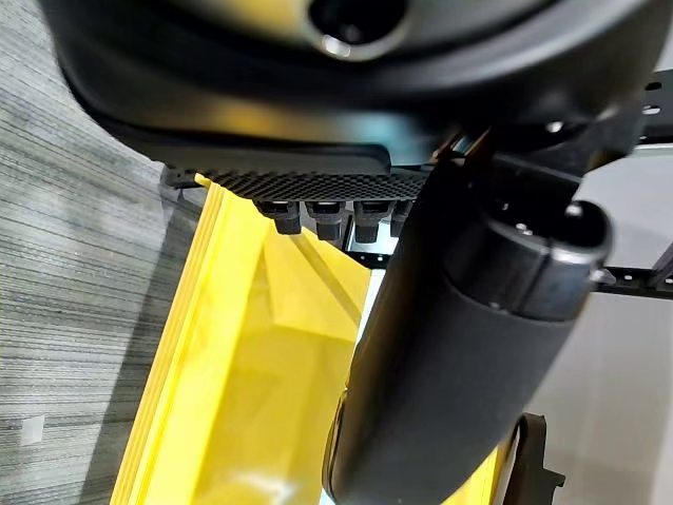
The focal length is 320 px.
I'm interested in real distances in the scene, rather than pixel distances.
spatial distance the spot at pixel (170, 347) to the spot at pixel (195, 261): 12.4 cm
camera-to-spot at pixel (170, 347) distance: 45.7 cm
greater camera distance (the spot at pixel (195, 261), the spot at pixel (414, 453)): the spot at pixel (195, 261)
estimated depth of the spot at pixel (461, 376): 6.8 cm
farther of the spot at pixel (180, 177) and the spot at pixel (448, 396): the spot at pixel (180, 177)
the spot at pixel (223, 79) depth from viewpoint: 4.7 cm
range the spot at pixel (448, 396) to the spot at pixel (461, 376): 0.8 cm
